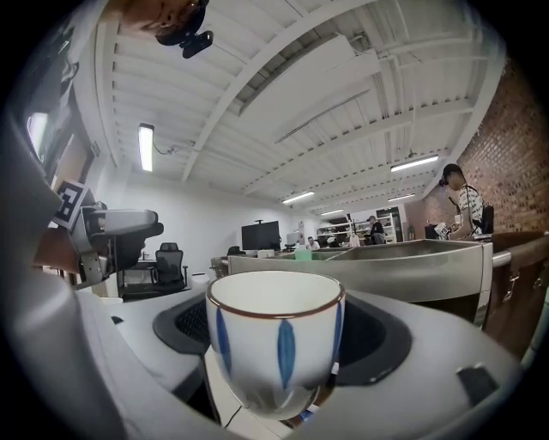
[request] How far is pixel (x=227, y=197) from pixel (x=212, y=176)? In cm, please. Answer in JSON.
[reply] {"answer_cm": 84}
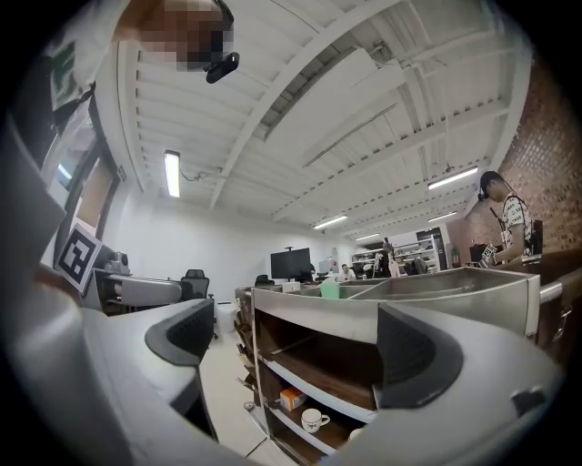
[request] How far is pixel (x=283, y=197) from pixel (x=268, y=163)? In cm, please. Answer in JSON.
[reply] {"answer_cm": 123}
